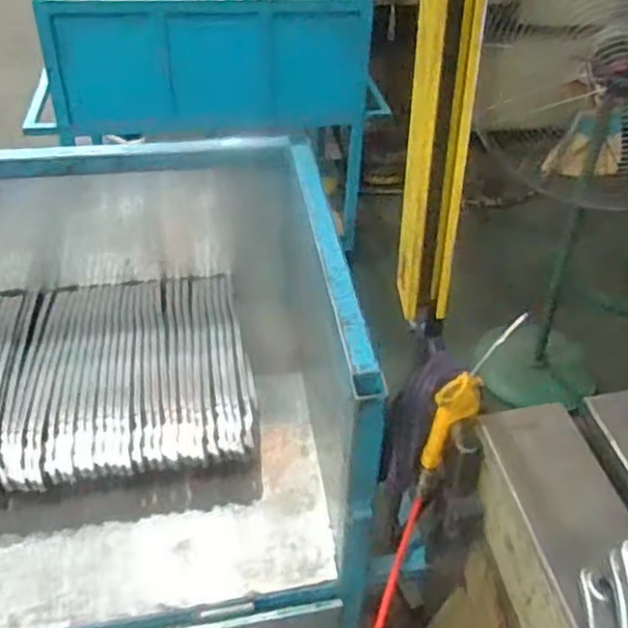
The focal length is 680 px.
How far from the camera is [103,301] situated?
127.4 centimetres

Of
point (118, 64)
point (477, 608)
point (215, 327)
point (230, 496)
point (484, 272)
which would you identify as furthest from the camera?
point (484, 272)

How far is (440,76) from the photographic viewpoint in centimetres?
59.2

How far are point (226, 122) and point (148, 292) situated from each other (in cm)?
80.8

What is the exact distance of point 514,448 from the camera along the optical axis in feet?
2.622

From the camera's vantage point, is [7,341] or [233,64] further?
[233,64]

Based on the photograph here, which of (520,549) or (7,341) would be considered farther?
(7,341)

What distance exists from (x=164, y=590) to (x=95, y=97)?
4.336ft

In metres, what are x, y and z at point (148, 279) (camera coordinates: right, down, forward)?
(-0.311, -0.075, 1.308)

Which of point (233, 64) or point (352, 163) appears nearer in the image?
point (233, 64)

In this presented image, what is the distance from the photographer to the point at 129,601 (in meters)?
0.998

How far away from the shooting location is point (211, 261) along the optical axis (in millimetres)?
1343

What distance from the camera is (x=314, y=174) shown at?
106.3cm

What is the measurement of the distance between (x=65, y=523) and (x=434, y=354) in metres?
0.593

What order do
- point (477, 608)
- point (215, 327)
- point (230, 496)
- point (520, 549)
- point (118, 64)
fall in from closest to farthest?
1. point (520, 549)
2. point (477, 608)
3. point (230, 496)
4. point (215, 327)
5. point (118, 64)

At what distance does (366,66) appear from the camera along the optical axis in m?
1.925

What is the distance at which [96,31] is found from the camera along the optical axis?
1.708m

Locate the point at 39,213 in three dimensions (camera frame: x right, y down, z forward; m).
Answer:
(-0.488, -0.188, 1.224)

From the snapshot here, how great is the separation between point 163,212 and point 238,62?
771 mm

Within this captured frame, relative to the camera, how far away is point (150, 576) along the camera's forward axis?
101.8cm

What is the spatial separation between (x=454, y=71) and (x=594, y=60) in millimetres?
1077

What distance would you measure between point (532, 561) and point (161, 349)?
2.242ft

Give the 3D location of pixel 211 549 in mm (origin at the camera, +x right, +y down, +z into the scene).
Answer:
(-141, 324, 1034)
